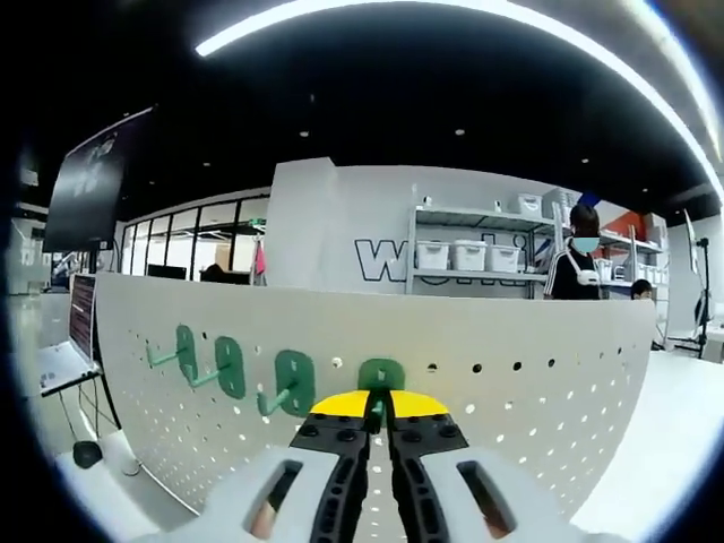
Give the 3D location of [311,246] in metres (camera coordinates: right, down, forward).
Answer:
(-0.704, -0.356, 2.559)

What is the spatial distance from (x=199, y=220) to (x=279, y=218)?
225.9cm

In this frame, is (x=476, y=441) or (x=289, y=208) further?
(x=289, y=208)

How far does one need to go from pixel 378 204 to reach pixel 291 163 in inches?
49.20

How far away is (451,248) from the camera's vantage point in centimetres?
204.7

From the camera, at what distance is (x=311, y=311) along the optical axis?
12.6 centimetres

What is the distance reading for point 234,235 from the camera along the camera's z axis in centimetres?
333.5

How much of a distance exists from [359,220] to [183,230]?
353.6 cm

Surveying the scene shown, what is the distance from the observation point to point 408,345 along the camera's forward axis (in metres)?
0.120

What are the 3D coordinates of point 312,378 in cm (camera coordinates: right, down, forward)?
(-3.6, 5.7, 12.5)

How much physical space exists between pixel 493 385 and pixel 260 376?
13.9cm

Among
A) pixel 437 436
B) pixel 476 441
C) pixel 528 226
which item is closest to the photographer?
pixel 437 436

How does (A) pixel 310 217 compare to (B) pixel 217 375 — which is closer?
(B) pixel 217 375

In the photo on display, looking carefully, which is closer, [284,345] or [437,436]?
[437,436]

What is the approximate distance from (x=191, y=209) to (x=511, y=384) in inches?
197.25

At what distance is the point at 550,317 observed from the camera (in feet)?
0.364

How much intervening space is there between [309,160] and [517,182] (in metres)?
2.650

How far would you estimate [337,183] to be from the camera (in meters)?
2.709

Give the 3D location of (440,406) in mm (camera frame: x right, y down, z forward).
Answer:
(28, 55, 90)

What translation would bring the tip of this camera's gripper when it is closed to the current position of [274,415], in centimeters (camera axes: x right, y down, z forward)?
(-7.7, 3.4, 0.0)

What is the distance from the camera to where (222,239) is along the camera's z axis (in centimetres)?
338.6

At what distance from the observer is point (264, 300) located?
0.129m

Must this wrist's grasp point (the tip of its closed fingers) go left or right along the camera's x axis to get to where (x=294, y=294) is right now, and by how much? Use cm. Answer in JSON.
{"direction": "left", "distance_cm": 5.6}

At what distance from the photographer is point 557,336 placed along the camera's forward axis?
0.110 metres

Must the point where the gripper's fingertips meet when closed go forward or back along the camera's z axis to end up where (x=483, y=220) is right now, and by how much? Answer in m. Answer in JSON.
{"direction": "forward", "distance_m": 2.073}

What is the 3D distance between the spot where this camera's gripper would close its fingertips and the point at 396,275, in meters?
2.468

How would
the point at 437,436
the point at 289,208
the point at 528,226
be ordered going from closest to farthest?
the point at 437,436
the point at 528,226
the point at 289,208
